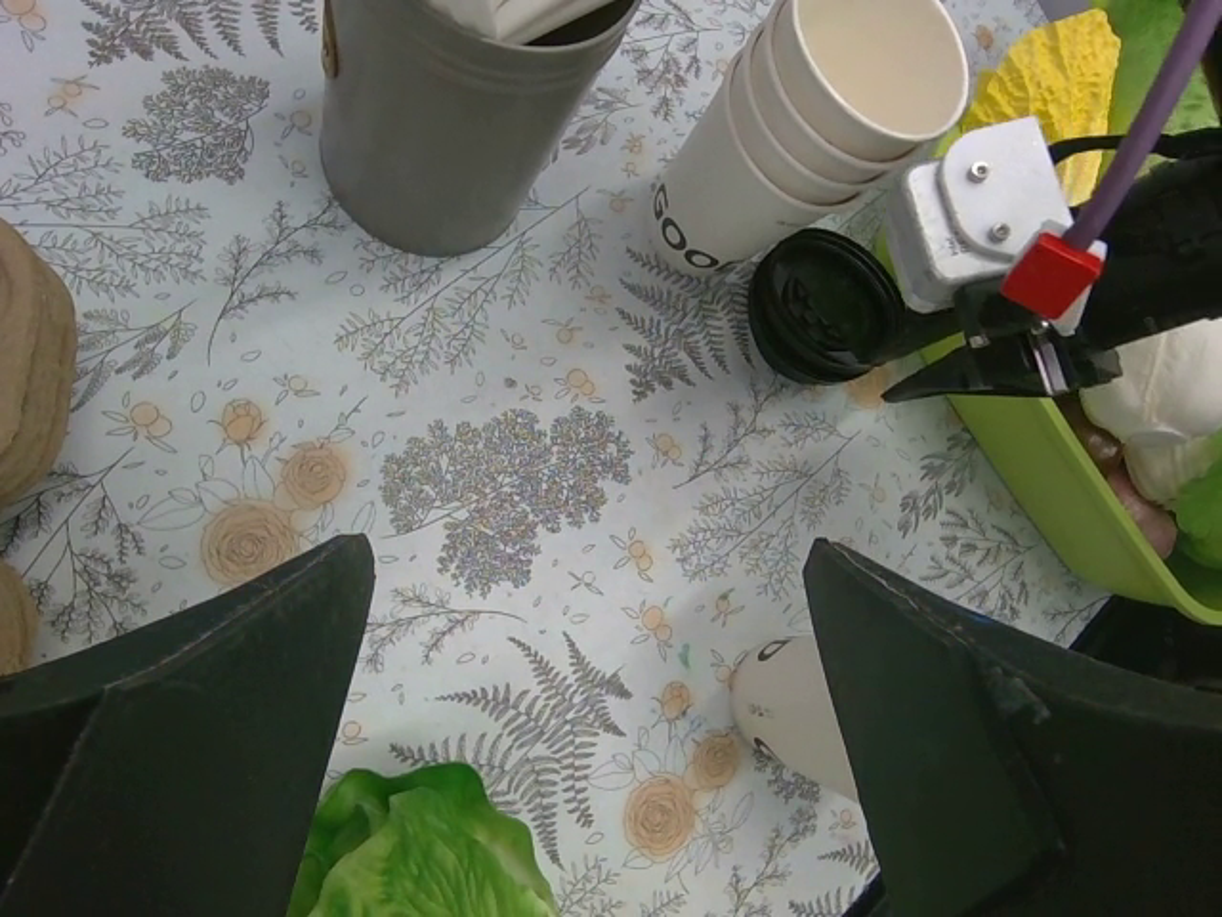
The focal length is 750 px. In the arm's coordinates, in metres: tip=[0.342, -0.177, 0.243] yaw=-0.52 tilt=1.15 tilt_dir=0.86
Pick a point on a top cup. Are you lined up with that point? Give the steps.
Top cup: at (871, 71)
Going straight down, the gripper lands at: (410, 606)
Error right in the image ≈ 0.149 m
Error up in the image ≈ 0.213 m
Image right, in the arm's axes = (cos(yaw), sin(yaw)) = (cos(-0.52), sin(-0.52)) = (0.868, -0.497)
Image up, in the arm's axes = (-sin(yaw), cos(yaw)) = (0.497, 0.868)
Move = error right × image right + error up × image up = 0.149 × (0.868, -0.497) + 0.213 × (0.497, 0.868) = (0.235, 0.111) m
Target = tip + move = (0.342, -0.177) + (0.235, 0.111) = (0.577, -0.066) m
Distance to move = √(0.235² + 0.111²) = 0.260 m
Lined up (within 0.02 m)? 0.260 ≥ 0.02, so no
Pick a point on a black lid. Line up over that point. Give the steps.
Black lid: at (825, 304)
Going straight down, the gripper lands at: (410, 606)
Error right in the image ≈ 0.222 m
Error up in the image ≈ 0.176 m
Image right, in the arm's axes = (cos(yaw), sin(yaw)) = (cos(-0.52), sin(-0.52)) = (0.868, -0.497)
Image up, in the arm's axes = (-sin(yaw), cos(yaw)) = (0.497, 0.868)
Move = error right × image right + error up × image up = 0.222 × (0.868, -0.497) + 0.176 × (0.497, 0.868) = (0.280, 0.042) m
Target = tip + move = (0.342, -0.177) + (0.280, 0.042) = (0.622, -0.135) m
Distance to move = √(0.280² + 0.042²) = 0.283 m
Lined up already (within 0.02 m)? 0.283 ≥ 0.02, so no
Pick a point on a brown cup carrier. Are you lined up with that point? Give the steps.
Brown cup carrier: at (35, 300)
Going straight down, the gripper lands at: (410, 606)
Error right in the image ≈ -0.139 m
Error up in the image ≈ 0.090 m
Image right, in the arm's axes = (cos(yaw), sin(yaw)) = (cos(-0.52), sin(-0.52)) = (0.868, -0.497)
Image up, in the arm's axes = (-sin(yaw), cos(yaw)) = (0.497, 0.868)
Move = error right × image right + error up × image up = -0.139 × (0.868, -0.497) + 0.090 × (0.497, 0.868) = (-0.076, 0.147) m
Target = tip + move = (0.342, -0.177) + (-0.076, 0.147) = (0.266, -0.030) m
Distance to move = √((-0.076)² + 0.147²) = 0.165 m
Lined up (within 0.02 m)? 0.165 ≥ 0.02, so no
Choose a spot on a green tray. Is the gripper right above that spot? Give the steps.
Green tray: at (1024, 434)
Going straight down, the gripper lands at: (410, 606)
Error right in the image ≈ 0.350 m
Error up in the image ≈ 0.106 m
Image right, in the arm's axes = (cos(yaw), sin(yaw)) = (cos(-0.52), sin(-0.52)) = (0.868, -0.497)
Image up, in the arm's axes = (-sin(yaw), cos(yaw)) = (0.497, 0.868)
Move = error right × image right + error up × image up = 0.350 × (0.868, -0.497) + 0.106 × (0.497, 0.868) = (0.356, -0.082) m
Target = tip + move = (0.342, -0.177) + (0.356, -0.082) = (0.698, -0.259) m
Distance to move = √(0.356² + (-0.082)²) = 0.365 m
Lined up (within 0.02 m)? 0.365 ≥ 0.02, so no
